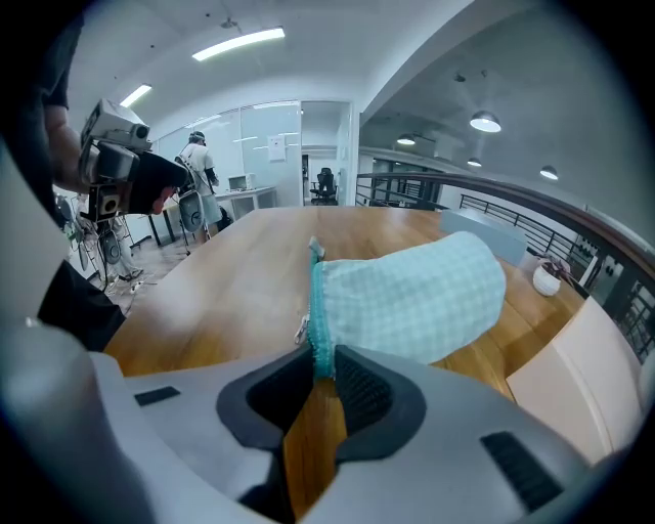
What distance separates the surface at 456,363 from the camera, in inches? Looks like 3.6 in.
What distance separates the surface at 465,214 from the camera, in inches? Looks like 13.8 in.
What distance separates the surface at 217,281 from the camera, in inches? Looks like 7.2 in.
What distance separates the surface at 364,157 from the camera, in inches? Looks like 185.4 in.
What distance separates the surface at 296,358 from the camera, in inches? Looks like 3.3 in.
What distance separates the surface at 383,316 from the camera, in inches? Looks like 5.2 in.
